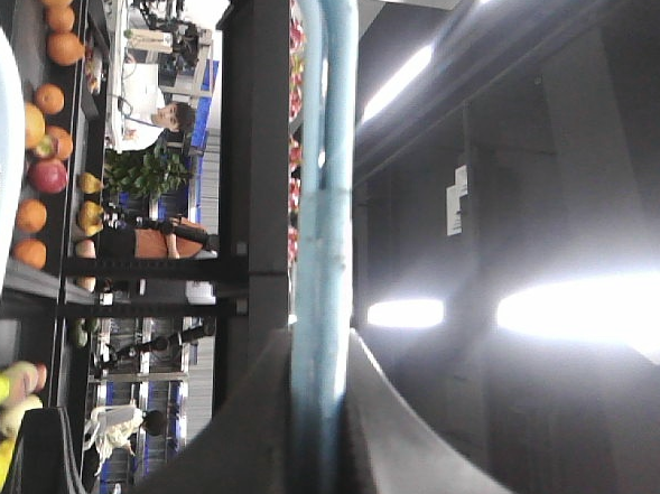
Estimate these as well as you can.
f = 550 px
Compute the depth of the surface at x=309, y=323 in camera coordinates. Measure in metres. Tell me briefly. -> Seen from the camera, the surface at x=309, y=323 lies at a depth of 0.109 m.
What depth does the camera see the surface at x=368, y=370 at? Measure in metres. Tell me briefly. -> In camera coordinates, the surface at x=368, y=370 has a depth of 0.100 m.
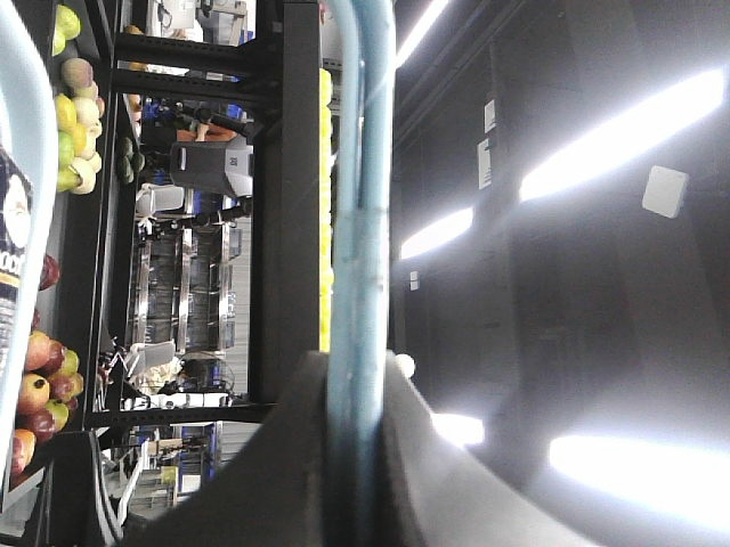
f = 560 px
Compute the depth of the surface at x=378, y=356 in camera coordinates. Measure in metres. Tell me briefly. -> Seen from the camera, the surface at x=378, y=356 lies at a depth of 0.103 m.
What depth does the camera see the surface at x=38, y=378 at? Measure in metres. Tell me briefly. -> In camera coordinates, the surface at x=38, y=378 has a depth of 1.043 m.
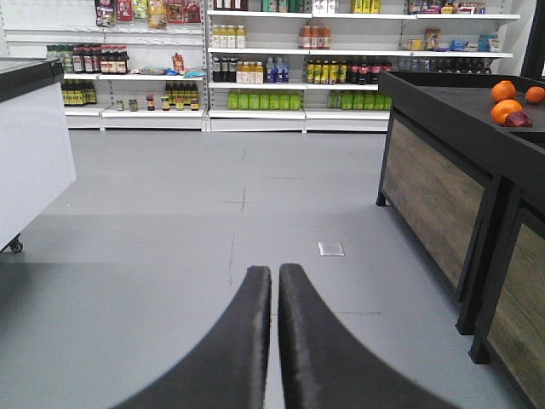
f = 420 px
Compute the depth of the surface at x=478, y=98 in camera coordinates. Measure in metres. Tell me briefly. -> Seen from the camera, the surface at x=478, y=98 lies at a depth of 1.943 m.
What depth does the camera see the surface at x=433, y=354 at? Measure in metres. Tell me briefly. -> In camera coordinates, the surface at x=433, y=354 has a depth of 1.395 m.
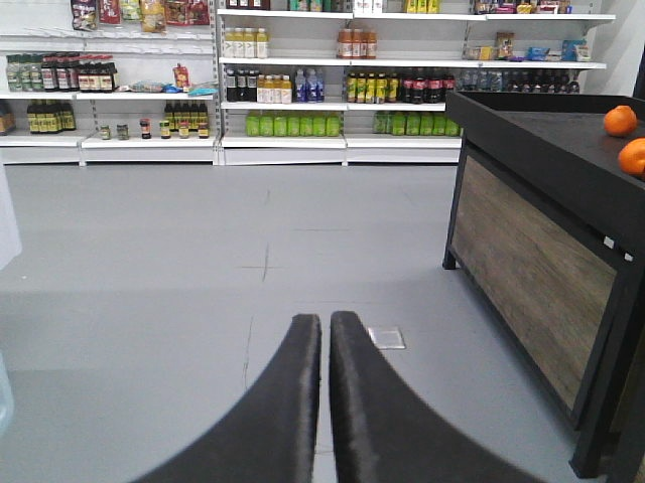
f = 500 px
Compute the depth of the surface at x=306, y=271 in camera coordinates. Measure in metres. Tell me briefly. -> Seen from the camera, the surface at x=306, y=271 lies at a depth of 2.168 m.
What depth does the camera see the surface at x=111, y=137 at? Measure in metres. Tell me briefly. -> In camera coordinates, the surface at x=111, y=137 has a depth of 3.587 m.
